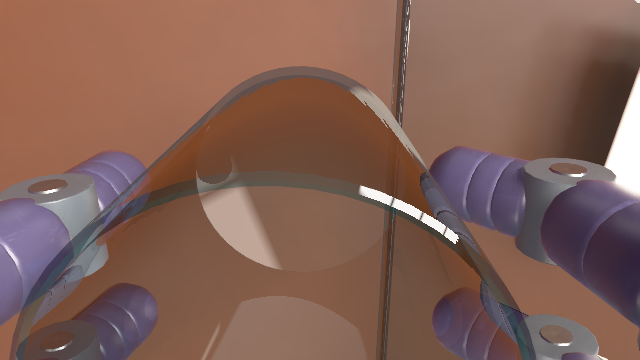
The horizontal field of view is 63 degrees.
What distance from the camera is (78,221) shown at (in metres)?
0.113

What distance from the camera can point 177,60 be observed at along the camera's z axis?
0.340 metres

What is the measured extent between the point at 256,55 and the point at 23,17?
150 mm

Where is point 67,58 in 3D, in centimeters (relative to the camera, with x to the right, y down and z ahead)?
(-16.5, -7.9, 34.2)

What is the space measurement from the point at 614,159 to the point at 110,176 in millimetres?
284

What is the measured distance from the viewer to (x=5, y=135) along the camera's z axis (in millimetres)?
362

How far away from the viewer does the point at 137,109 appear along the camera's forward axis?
35.2cm

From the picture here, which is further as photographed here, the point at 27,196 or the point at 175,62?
the point at 175,62

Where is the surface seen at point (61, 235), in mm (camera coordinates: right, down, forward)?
(-53, 11, 107)

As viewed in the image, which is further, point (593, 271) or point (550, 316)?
point (550, 316)

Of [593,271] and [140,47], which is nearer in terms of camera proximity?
[593,271]

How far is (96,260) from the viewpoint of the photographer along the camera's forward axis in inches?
4.67

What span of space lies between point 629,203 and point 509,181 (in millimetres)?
27

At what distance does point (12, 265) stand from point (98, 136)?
28.5cm

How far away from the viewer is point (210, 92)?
1.138ft

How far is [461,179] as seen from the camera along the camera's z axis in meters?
0.129

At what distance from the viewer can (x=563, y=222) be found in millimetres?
105

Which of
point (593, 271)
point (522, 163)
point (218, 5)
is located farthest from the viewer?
point (218, 5)

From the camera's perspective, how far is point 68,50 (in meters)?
0.340

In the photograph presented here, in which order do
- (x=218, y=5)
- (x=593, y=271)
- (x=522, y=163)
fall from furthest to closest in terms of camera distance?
(x=218, y=5), (x=522, y=163), (x=593, y=271)

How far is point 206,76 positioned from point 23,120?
132mm

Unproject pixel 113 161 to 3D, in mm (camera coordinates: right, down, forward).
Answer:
(-53, -5, 135)

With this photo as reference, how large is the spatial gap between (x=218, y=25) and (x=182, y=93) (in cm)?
5.1
